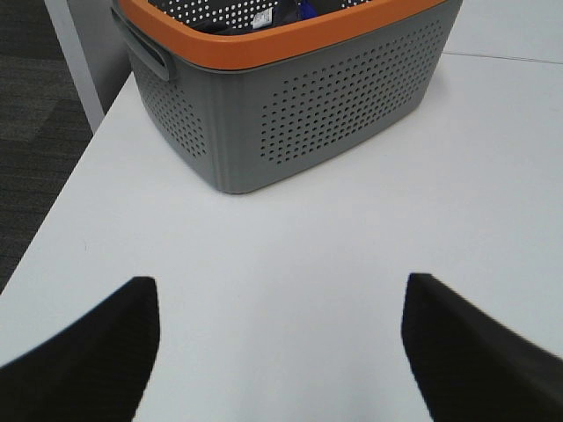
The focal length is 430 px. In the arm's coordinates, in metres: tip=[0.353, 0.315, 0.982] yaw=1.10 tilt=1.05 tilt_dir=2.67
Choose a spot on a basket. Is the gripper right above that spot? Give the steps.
Basket: at (334, 98)
Spot straight below the gripper: below the image
Offset right in the image ≈ 0.061 m
Offset up in the image ≈ 0.301 m
Image right, in the arm's axes = (cos(yaw), sin(yaw)) = (cos(1.10), sin(1.10)) = (0.454, 0.891)
Image up, in the arm's axes = (-sin(yaw), cos(yaw)) = (-0.891, 0.454)
Move = offset right × image right + offset up × image up = 0.061 × (0.454, 0.891) + 0.301 × (-0.891, 0.454) = (-0.240, 0.191) m
New position = tip + move = (0.353, 0.315) + (-0.240, 0.191) = (0.113, 0.506) m
Length of the move = √((-0.240)² + 0.191²) = 0.307 m
Lined up (within 0.02 m)? 0.307 ≥ 0.02, so no
